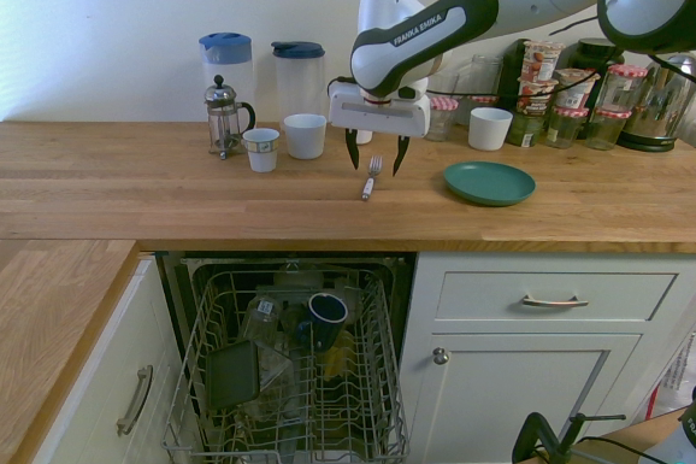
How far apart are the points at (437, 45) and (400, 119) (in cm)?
27.4
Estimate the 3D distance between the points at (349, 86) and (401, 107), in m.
0.112
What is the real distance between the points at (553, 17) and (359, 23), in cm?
34.2
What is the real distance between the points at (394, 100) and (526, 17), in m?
0.321
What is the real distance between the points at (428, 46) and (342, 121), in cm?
32.7
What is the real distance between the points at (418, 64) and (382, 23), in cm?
16.5
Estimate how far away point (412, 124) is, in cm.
92.1
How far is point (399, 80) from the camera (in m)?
0.738
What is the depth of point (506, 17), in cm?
59.6
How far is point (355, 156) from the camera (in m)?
1.026
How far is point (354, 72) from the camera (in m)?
0.764
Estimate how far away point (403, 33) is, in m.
0.675
